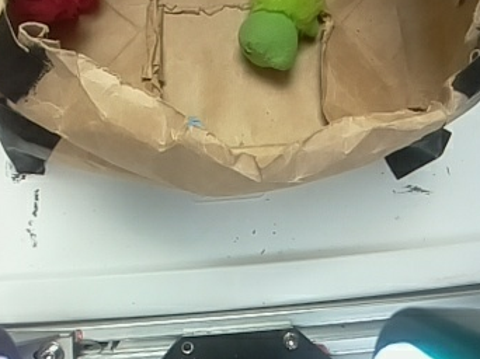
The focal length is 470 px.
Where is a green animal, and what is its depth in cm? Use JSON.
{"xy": [281, 14], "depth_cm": 26.8}
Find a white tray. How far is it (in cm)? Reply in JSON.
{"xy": [221, 240], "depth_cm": 28.7}
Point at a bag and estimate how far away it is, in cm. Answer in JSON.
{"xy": [178, 132], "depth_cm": 16.3}
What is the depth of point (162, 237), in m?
0.29
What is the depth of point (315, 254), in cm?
28.5
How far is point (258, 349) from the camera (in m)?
0.27
